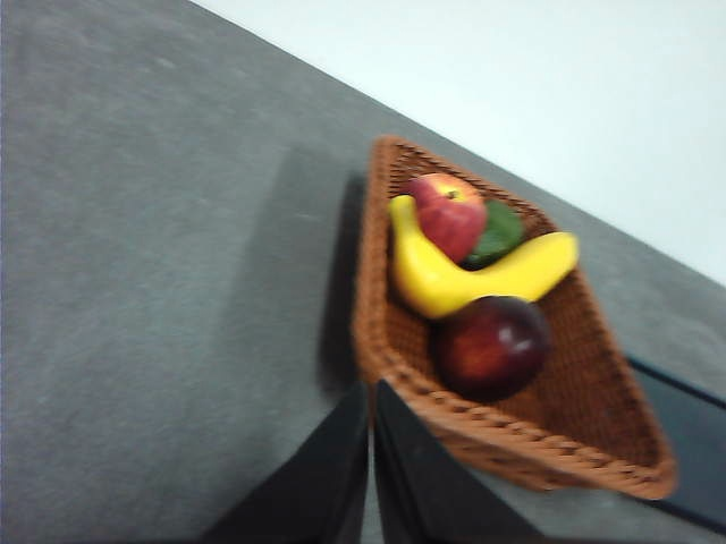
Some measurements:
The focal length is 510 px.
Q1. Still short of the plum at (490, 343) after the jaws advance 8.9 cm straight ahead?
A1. Yes

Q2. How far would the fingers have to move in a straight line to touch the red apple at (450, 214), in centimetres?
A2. 25.1 cm

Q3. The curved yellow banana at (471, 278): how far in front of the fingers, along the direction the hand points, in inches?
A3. 8.7 in

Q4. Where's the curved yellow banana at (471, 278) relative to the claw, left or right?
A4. Right

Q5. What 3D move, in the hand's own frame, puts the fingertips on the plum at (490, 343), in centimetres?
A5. 6.8 cm to the right, then 7.2 cm down, then 16.0 cm forward

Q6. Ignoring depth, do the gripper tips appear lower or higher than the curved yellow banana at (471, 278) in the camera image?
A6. Lower

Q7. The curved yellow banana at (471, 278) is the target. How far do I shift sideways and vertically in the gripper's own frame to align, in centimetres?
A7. 6.6 cm to the right, then 5.5 cm down

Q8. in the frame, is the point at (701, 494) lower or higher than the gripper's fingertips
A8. Lower

